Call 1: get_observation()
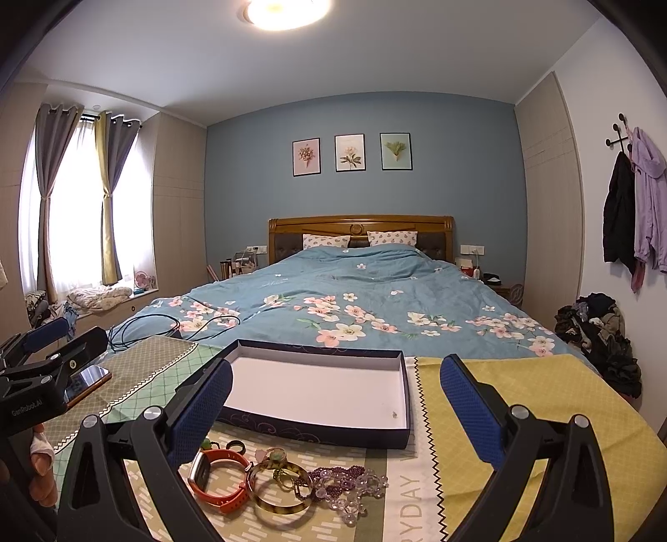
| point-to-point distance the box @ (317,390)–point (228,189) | 2.932 metres |
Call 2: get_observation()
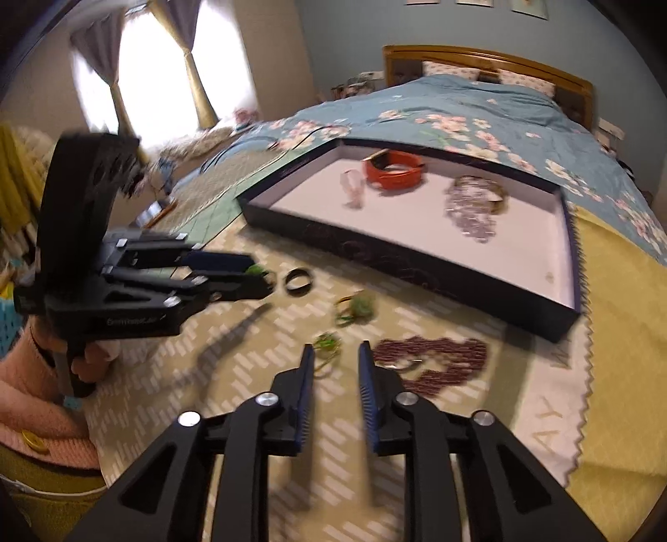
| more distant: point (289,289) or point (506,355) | point (289,289) |
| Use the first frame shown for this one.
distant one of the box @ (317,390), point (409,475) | the box @ (317,390) |
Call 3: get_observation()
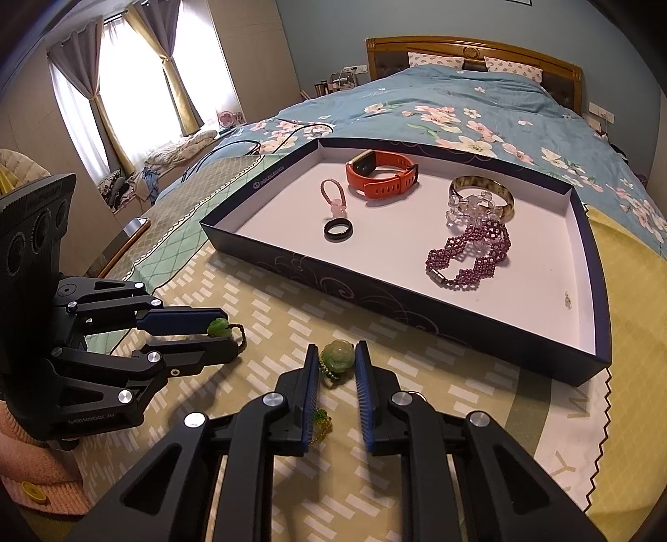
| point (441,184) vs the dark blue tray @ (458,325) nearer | the dark blue tray @ (458,325) |
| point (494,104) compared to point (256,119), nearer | point (494,104) |
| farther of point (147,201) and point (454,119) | point (147,201) |
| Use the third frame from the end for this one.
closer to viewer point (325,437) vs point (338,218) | point (325,437) |
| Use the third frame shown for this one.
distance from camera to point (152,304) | 0.133 metres |
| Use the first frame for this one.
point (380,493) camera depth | 0.178 metres |
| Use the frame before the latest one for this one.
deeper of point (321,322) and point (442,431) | point (321,322) |
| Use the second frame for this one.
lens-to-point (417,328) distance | 0.146 metres |
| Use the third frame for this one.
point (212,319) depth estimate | 0.151 metres |
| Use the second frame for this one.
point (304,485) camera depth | 0.097 metres |
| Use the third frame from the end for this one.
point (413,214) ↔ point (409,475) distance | 2.398 metres |
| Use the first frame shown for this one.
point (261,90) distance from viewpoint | 1.949 metres |
